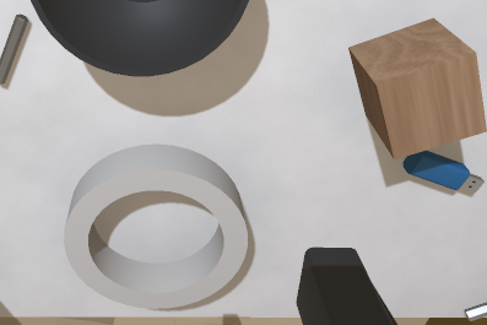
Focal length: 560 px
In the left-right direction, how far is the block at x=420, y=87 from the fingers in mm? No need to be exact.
118 millimeters right
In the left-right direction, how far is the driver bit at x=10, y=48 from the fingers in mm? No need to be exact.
69 millimeters left
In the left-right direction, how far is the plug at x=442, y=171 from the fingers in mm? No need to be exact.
158 millimeters right
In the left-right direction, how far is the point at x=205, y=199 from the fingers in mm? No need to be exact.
29 millimeters right
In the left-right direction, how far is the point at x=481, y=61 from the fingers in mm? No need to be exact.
169 millimeters right
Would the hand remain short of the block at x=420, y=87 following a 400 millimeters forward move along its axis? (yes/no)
no
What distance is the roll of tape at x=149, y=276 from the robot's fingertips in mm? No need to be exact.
265 millimeters
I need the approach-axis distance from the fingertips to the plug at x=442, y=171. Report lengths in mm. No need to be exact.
188 millimeters
